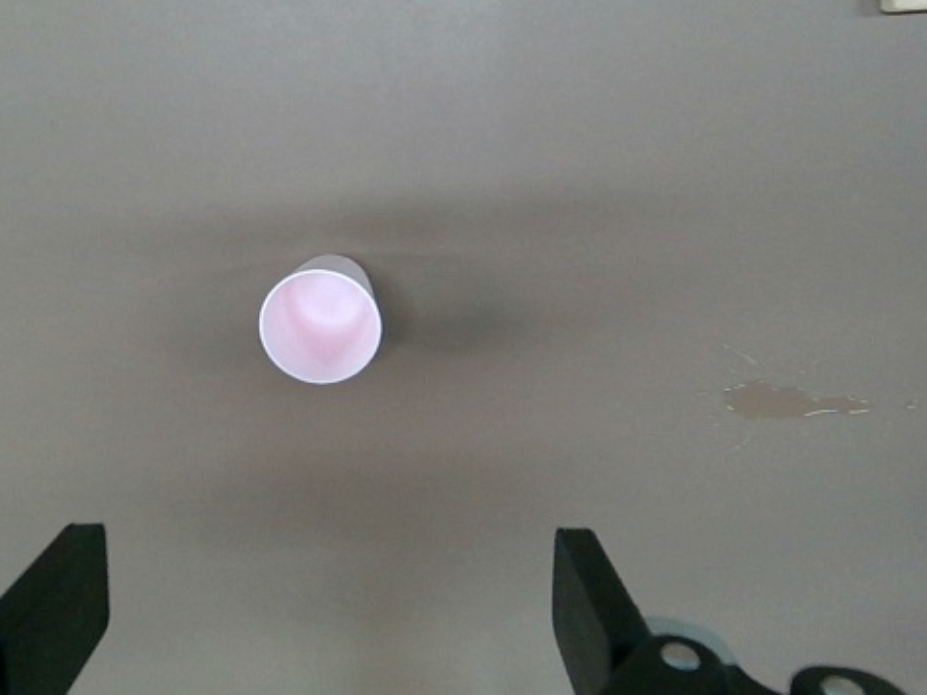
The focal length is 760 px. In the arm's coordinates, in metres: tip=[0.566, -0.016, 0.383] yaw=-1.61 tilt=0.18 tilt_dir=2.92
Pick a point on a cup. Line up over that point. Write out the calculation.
Cup: at (321, 325)
Going straight down, the gripper lands at: (384, 201)
Gap right in the image ≈ -0.047 m
Gap up in the image ≈ -0.083 m
Image right, in the arm's axes = (cos(yaw), sin(yaw)) = (cos(-1.61), sin(-1.61)) = (-0.039, -0.999)
Image up, in the arm's axes = (-sin(yaw), cos(yaw)) = (0.999, -0.039)
Move = gap right × image right + gap up × image up = -0.047 × (-0.039, -0.999) + (-0.083) × (0.999, -0.039) = (-0.081, 0.050) m
New position = tip + move = (0.566, -0.016) + (-0.081, 0.050) = (0.485, 0.034) m
Distance to move = √((-0.081)² + 0.050²) = 0.095 m
Already lined up (within 0.02 m)? 0.095 ≥ 0.02, so no
